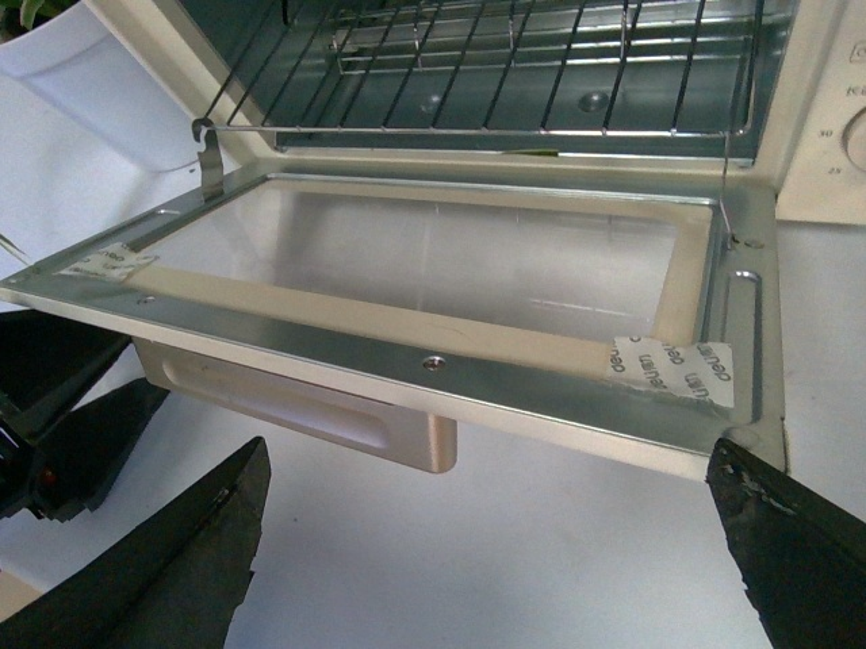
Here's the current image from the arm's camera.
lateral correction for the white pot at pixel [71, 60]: Left.
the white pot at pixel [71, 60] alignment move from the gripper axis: 23.0 cm left, then 5.0 cm up.
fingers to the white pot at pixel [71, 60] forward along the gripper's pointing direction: 28.9 cm.
